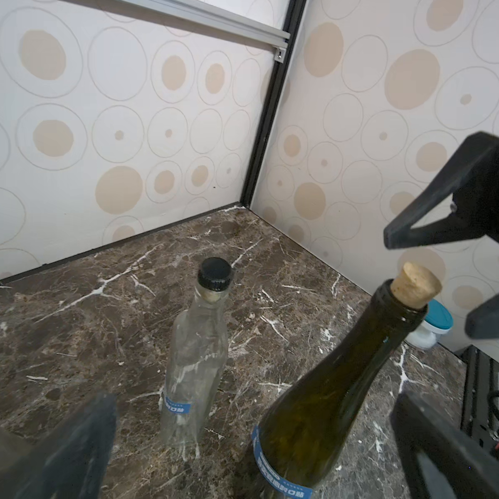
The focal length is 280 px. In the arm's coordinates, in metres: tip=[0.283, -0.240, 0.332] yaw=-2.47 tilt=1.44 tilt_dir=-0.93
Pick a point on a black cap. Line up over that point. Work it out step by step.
Black cap: at (216, 269)
Going straight down, the gripper lands: below the image
Offset right in the image ≈ -0.018 m
Offset up in the image ≈ 0.130 m
Image right, in the arm's axes = (cos(yaw), sin(yaw)) = (cos(-2.47), sin(-2.47)) = (-0.783, -0.622)
Image up, in the arm's axes = (-sin(yaw), cos(yaw)) = (0.622, -0.783)
Move = offset right * image right + offset up * image up = -0.018 * (-0.783, -0.622) + 0.130 * (0.622, -0.783) = (0.095, -0.091) m
Goal = tip + move = (0.283, -0.240) + (0.095, -0.091) = (0.378, -0.331) m
Distance to move = sqrt(0.095^2 + (-0.091)^2) = 0.132 m
Lined up before moving (within 0.02 m)? 0.132 >= 0.02, so no
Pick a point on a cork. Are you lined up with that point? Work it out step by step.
Cork: at (416, 286)
Going straight down, the gripper lands: below the image
Offset right in the image ≈ 0.085 m
Offset up in the image ≈ 0.062 m
Image right, in the arm's axes = (cos(yaw), sin(yaw)) = (cos(-2.47), sin(-2.47)) = (-0.783, -0.622)
Image up, in the arm's axes = (-sin(yaw), cos(yaw)) = (0.622, -0.783)
Move = offset right * image right + offset up * image up = 0.085 * (-0.783, -0.622) + 0.062 * (0.622, -0.783) = (-0.028, -0.101) m
Goal = tip + move = (0.283, -0.240) + (-0.028, -0.101) = (0.255, -0.341) m
Distance to move = sqrt((-0.028)^2 + (-0.101)^2) = 0.105 m
Lined up (within 0.02 m)? 0.105 >= 0.02, so no
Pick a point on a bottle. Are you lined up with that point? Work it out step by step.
Bottle: at (199, 340)
Going straight down, the gripper lands: below the image
Offset right in the image ≈ -0.020 m
Offset up in the image ≈ 0.114 m
Image right, in the arm's axes = (cos(yaw), sin(yaw)) = (cos(-2.47), sin(-2.47)) = (-0.783, -0.622)
Image up, in the arm's axes = (-sin(yaw), cos(yaw)) = (0.622, -0.783)
Move = offset right * image right + offset up * image up = -0.020 * (-0.783, -0.622) + 0.114 * (0.622, -0.783) = (0.087, -0.077) m
Goal = tip + move = (0.283, -0.240) + (0.087, -0.077) = (0.370, -0.317) m
Distance to move = sqrt(0.087^2 + (-0.077)^2) = 0.116 m
Lined up (within 0.02 m)? 0.116 >= 0.02, so no
